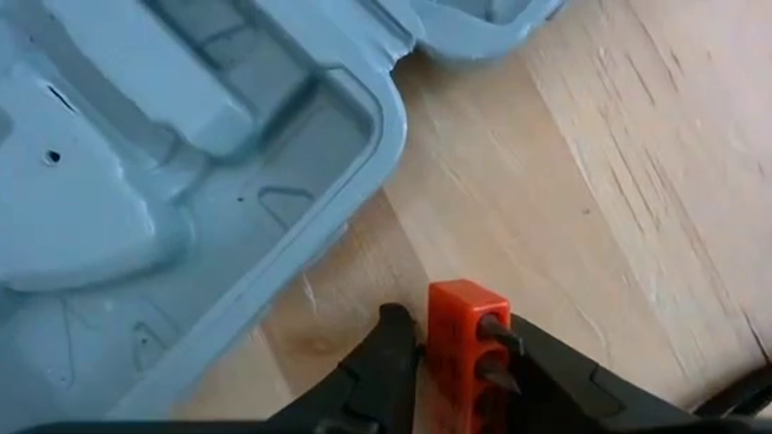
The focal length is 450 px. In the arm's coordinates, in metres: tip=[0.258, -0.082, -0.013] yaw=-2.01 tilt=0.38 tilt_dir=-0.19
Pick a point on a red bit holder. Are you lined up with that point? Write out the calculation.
Red bit holder: pixel (473, 342)
Where the gripper would land: (459, 330)
Offset right in the picture ≈ 0.003 m
Offset up in the picture ≈ 0.000 m
Picture right, in the arm's axes = (cos(yaw), sin(yaw)) = (cos(-2.01), sin(-2.01)) = (-0.425, -0.905)
Picture up, in the arm's axes = (-sin(yaw), cos(yaw)) = (0.905, -0.425)
Move = offset right × picture right + offset up × picture up = 0.003 × (-0.425, -0.905) + 0.000 × (0.905, -0.425) = (-0.001, -0.003) m
Target = tip + move = (0.258, -0.082) + (-0.001, -0.003) = (0.257, -0.085) m
Length of the move = √((-0.001)² + (-0.003)²) = 0.003 m
Lined up (within 0.02 m)? 0.003 < 0.02, so yes
